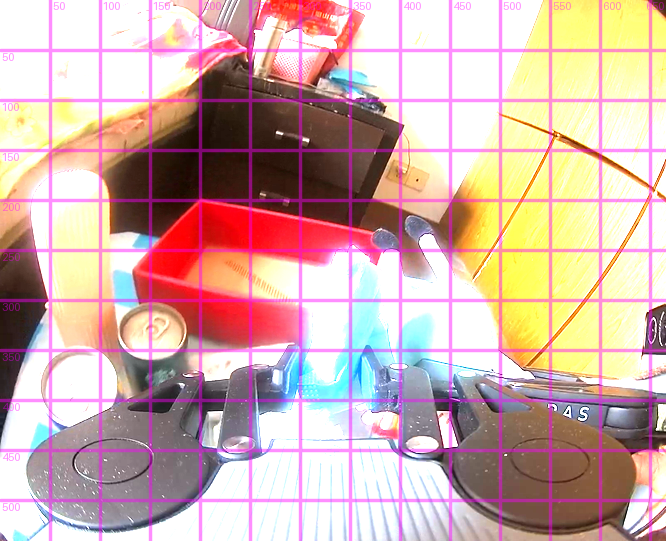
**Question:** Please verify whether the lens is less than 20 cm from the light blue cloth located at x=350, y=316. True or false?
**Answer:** true

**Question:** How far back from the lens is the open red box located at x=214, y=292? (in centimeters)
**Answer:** 27

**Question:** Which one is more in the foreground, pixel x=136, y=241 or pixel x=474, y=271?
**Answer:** pixel x=136, y=241

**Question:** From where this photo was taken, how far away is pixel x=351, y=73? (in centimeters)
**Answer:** 92

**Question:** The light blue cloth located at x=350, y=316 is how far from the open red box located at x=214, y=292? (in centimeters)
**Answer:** 19

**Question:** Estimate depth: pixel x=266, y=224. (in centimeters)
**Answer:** 43

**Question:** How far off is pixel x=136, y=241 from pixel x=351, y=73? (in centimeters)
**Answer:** 92

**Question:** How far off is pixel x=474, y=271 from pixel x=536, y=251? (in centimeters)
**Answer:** 31

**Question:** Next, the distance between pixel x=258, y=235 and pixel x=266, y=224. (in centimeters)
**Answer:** 2

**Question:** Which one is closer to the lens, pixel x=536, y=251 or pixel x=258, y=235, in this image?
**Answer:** pixel x=258, y=235

